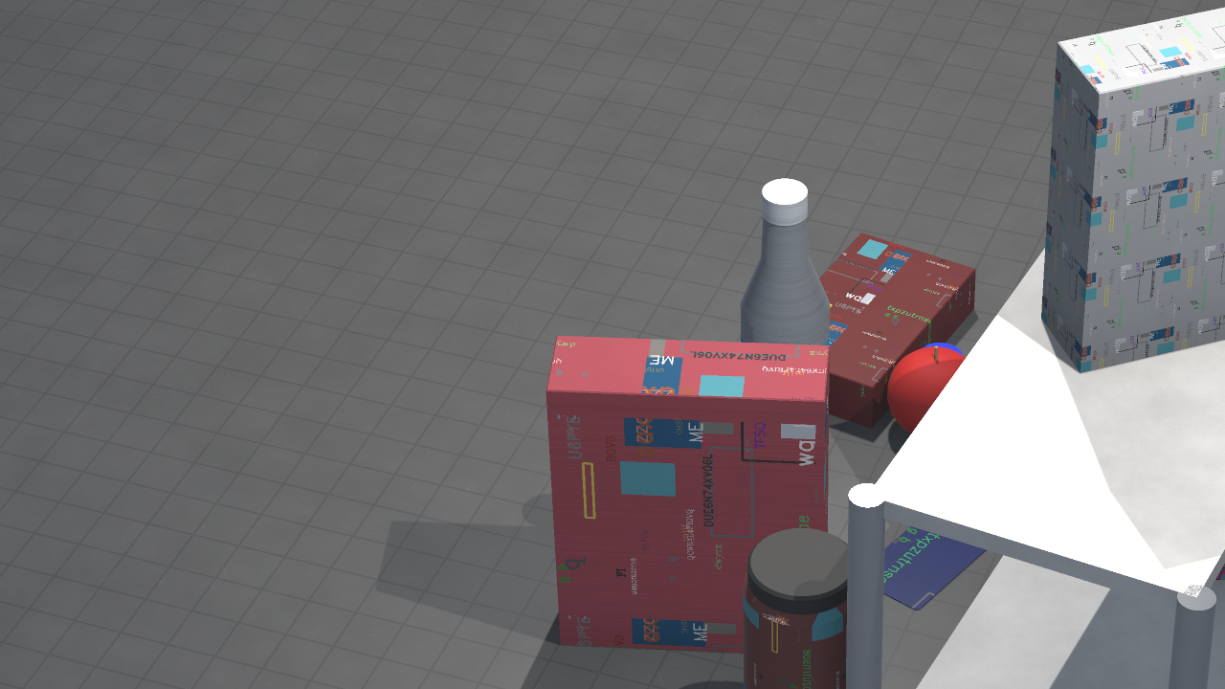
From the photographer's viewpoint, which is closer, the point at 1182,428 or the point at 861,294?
the point at 1182,428

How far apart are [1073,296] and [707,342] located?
0.237 metres

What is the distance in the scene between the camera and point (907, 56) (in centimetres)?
271.0

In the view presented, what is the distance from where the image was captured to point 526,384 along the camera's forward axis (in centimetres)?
238.2

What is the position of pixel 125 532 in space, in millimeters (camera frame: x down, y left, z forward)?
(129, 335, 2266)

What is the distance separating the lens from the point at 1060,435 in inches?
76.50

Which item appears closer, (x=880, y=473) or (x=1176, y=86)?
(x=1176, y=86)

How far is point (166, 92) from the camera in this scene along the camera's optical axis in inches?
106.48

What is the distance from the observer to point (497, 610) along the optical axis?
7.187 ft

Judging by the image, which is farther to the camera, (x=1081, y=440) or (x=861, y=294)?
(x=861, y=294)

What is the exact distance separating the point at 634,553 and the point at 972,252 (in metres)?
0.508

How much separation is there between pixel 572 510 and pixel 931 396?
1.040ft

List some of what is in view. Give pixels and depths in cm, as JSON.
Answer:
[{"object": "box", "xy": [886, 318], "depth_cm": 236.7}]

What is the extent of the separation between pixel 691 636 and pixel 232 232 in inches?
23.49

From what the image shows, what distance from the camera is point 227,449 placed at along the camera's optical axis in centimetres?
233.4

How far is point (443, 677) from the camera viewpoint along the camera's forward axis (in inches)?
84.27

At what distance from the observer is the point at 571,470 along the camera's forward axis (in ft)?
6.786

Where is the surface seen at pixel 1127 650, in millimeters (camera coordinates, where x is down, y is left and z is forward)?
(197, -332, 2121)
